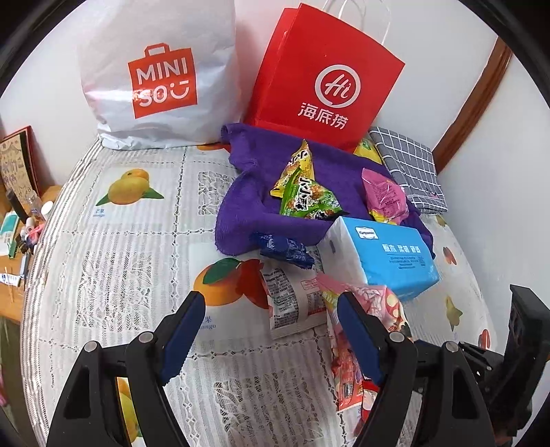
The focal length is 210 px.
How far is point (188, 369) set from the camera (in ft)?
0.428

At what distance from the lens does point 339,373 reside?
0.156 m

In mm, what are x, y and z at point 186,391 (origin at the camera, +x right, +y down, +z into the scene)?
(-63, 114, 119)

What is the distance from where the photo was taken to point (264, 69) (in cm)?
27.9

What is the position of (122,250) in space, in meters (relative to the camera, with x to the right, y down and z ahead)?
(-0.142, 0.011, 0.167)

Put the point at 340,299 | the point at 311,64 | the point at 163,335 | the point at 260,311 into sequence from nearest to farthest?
1. the point at 163,335
2. the point at 340,299
3. the point at 260,311
4. the point at 311,64

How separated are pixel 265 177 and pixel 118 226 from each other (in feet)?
0.654

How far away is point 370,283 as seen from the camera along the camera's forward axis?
0.166 meters

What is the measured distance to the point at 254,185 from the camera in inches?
8.81

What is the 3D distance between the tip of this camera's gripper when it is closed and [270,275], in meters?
0.056

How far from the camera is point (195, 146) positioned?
0.967ft

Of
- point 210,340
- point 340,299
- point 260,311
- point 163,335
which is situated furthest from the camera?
point 260,311

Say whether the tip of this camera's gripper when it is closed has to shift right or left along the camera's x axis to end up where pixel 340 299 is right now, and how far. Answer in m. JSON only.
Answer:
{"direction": "right", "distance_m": 0.039}

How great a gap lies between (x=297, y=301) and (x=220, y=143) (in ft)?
0.899

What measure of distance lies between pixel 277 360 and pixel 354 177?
359 mm

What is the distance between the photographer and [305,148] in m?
0.257

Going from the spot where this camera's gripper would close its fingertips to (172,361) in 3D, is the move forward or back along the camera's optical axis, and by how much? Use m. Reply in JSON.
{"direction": "back", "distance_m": 0.065}

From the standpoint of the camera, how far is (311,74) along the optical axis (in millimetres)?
250

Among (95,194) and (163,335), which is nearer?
(163,335)

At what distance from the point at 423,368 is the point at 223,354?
14.0 cm

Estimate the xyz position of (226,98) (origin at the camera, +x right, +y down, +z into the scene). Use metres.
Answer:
(-0.063, -0.198, 0.247)

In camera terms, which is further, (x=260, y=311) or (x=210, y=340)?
(x=260, y=311)

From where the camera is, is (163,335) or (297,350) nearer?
(163,335)

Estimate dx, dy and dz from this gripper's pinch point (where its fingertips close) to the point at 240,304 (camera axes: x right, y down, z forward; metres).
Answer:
(-0.026, 0.022, 0.046)

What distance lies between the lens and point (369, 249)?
0.186m

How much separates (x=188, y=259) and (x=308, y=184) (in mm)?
150

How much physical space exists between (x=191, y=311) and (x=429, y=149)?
31.53 inches
